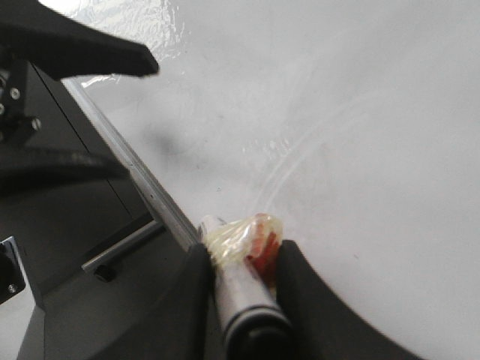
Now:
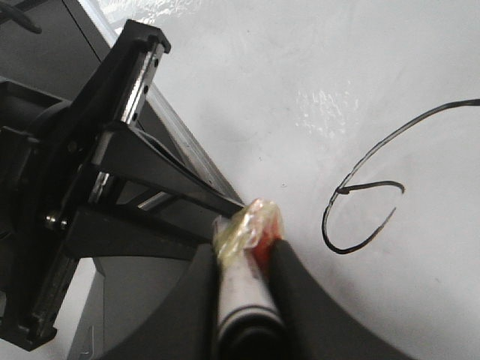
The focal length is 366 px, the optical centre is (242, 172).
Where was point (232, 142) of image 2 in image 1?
[173, 154]
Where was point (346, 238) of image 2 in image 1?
hidden
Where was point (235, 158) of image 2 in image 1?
[175, 170]
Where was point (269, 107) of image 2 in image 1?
[205, 117]
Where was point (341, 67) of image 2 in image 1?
[265, 73]
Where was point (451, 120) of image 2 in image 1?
[355, 107]
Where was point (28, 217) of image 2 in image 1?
out of view
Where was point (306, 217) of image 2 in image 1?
[240, 216]
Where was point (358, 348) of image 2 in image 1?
on the gripper
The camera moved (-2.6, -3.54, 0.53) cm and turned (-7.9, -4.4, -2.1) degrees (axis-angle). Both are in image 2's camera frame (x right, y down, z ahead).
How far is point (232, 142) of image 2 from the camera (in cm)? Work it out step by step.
Same point in image 1: (173, 154)
Lens distortion: small
With the camera's turn undone = (173, 154) rotated by (7.9, 4.4, 2.1) degrees = (203, 101)
Disparity in y = 101 - 142 = -41 px
Pixels from centre = 101 - 172 = -71 px
Depth = (focal length · move down - pixels from centre · move ahead) / disparity = (366 · (-3.54) - (-71) · 0.53) / (-41) = (-1295.64 - (-37.63)) / (-41) = -1258.01 / (-41) = 30.7 cm
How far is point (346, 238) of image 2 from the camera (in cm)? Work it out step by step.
Same point in image 1: hidden, so can't triangulate
Estimated depth ≈ 22.9 cm
